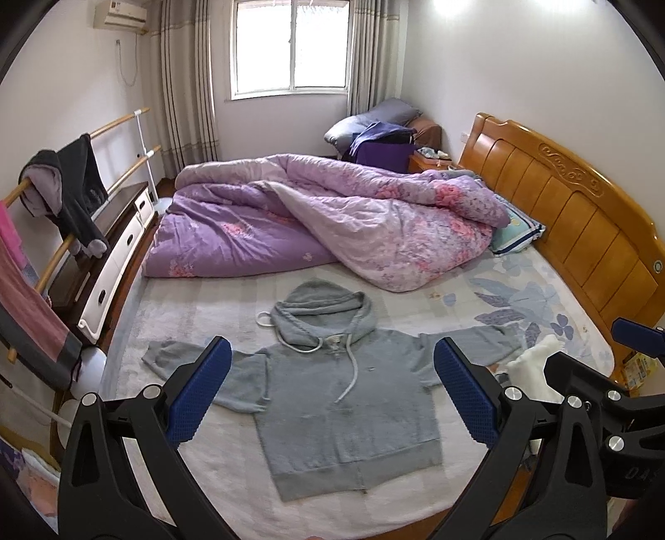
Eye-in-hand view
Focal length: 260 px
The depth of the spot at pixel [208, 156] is 2.64 m.
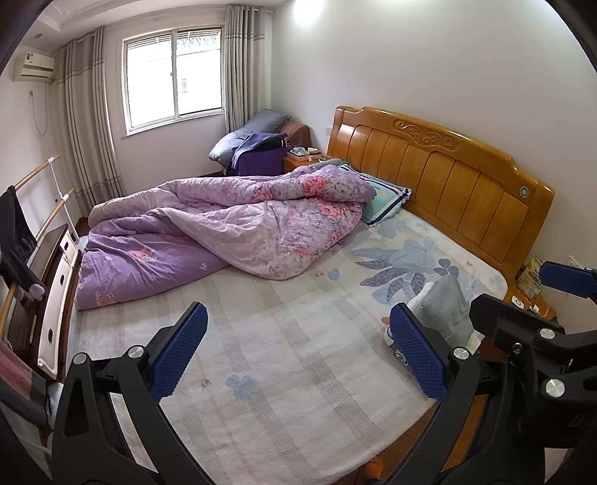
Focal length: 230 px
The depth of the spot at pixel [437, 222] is 1.23 m.
